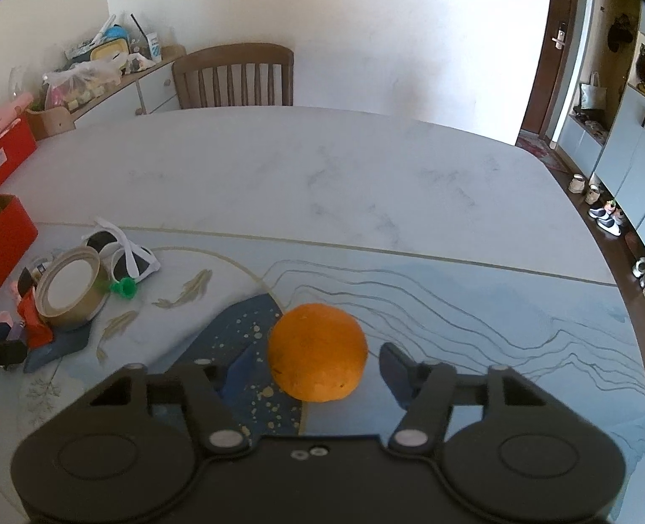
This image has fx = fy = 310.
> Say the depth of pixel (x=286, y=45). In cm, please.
88.8 centimetres.
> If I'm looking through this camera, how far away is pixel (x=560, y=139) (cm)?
200.1 centimetres.
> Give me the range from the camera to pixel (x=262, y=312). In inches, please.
8.3 inches.
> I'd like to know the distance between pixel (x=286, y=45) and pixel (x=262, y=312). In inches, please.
40.8 inches.
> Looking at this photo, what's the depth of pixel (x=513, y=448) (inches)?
1.8 inches.
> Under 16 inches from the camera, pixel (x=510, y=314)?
Yes.
